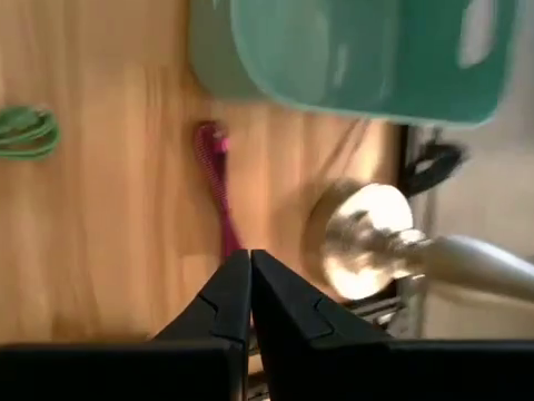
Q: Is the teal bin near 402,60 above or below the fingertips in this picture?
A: above
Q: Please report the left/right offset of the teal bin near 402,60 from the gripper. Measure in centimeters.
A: 18.6 centimeters right
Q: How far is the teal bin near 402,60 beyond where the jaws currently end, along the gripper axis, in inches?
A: 12.6 inches
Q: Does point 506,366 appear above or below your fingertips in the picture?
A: below
